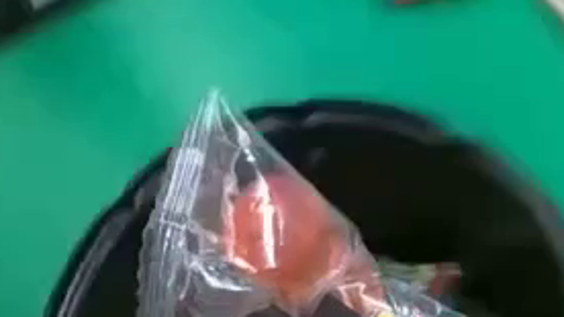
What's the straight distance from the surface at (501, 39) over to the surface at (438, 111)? about 5.9 centimetres
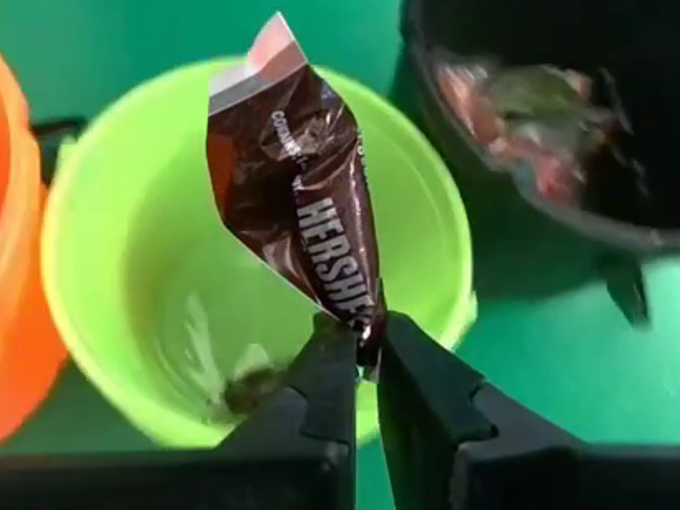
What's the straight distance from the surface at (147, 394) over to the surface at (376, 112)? about 13.5 centimetres
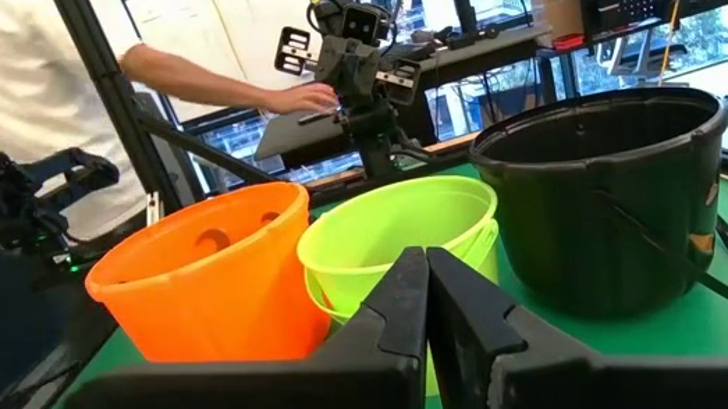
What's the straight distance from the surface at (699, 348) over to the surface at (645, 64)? about 318.5 centimetres
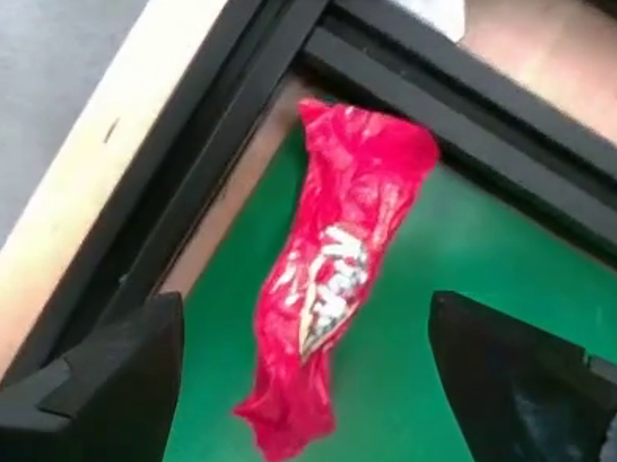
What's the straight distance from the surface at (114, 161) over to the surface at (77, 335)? about 4.6 centimetres
